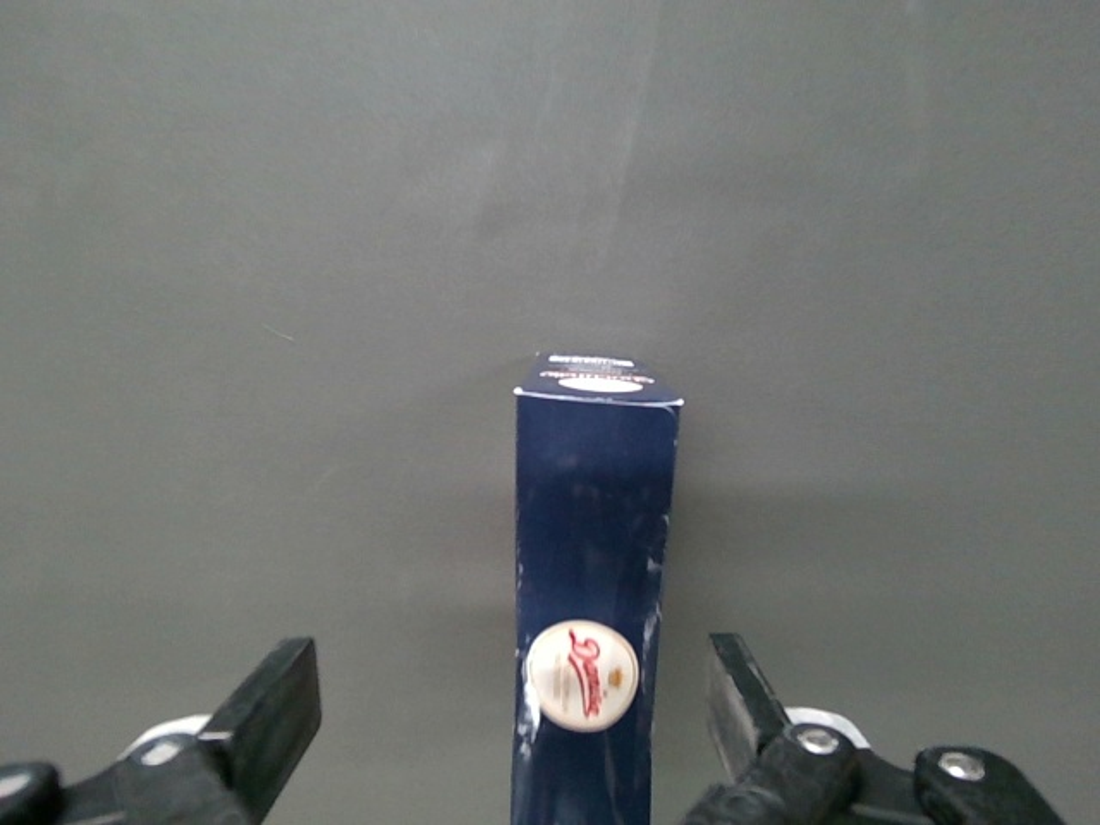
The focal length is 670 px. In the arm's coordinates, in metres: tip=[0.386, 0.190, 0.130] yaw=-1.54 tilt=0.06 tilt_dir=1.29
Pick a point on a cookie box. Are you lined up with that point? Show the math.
Cookie box: at (585, 535)
Where the gripper would land: (539, 504)
Offset right in the picture ≈ 0.020 m
Offset up in the picture ≈ 0.031 m (as if seen from straight overhead; perspective puts the point's pixel below the landing spot)
Picture right, in the arm's axes = (cos(yaw), sin(yaw)) = (cos(-1.54), sin(-1.54)) = (0.031, -1.000)
Picture up, in the arm's axes = (-sin(yaw), cos(yaw)) = (1.000, 0.031)
Move = offset right × picture right + offset up × picture up = 0.020 × (0.031, -1.000) + 0.031 × (1.000, 0.031) = (0.032, -0.019) m
New position = tip + move = (0.386, 0.190) + (0.032, -0.019) = (0.418, 0.171) m
Distance to move = √(0.032² + (-0.019)²) = 0.037 m
Lined up (within 0.02 m)? 0.037 ≥ 0.02, so no
